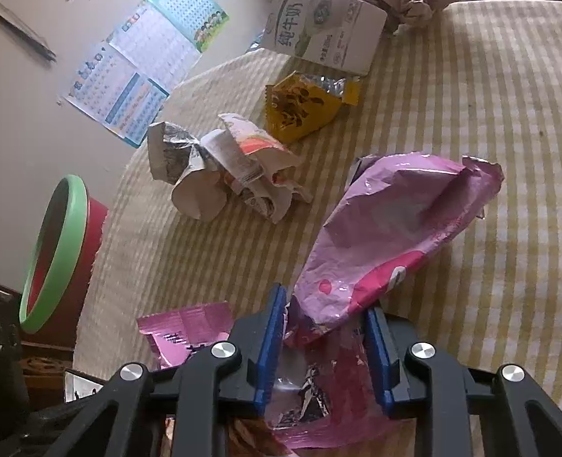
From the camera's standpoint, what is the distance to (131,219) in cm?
30.7

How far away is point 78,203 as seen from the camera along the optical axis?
0.331 m

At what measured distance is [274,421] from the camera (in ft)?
0.326

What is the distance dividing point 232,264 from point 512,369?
0.543ft

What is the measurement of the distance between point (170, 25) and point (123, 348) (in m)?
1.948

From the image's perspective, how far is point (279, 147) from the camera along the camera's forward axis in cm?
15.8

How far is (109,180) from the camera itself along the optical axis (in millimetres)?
1473

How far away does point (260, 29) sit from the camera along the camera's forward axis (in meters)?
2.056

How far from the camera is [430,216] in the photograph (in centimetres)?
10.1

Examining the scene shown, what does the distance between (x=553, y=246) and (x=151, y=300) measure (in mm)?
272

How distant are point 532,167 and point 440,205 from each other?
6.7 cm

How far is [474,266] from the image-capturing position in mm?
112

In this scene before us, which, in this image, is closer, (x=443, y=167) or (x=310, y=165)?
(x=443, y=167)

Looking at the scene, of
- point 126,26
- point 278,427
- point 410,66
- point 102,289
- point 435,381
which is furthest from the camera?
point 126,26

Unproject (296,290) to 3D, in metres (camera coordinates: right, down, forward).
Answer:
(0.006, 0.023, 0.114)

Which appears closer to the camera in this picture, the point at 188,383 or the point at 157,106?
the point at 188,383

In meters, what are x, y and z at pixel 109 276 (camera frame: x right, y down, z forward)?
(-0.192, 0.054, 0.300)

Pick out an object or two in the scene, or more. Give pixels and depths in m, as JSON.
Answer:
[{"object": "large crumpled pink foil bag", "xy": [395, 221], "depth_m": 0.108}]
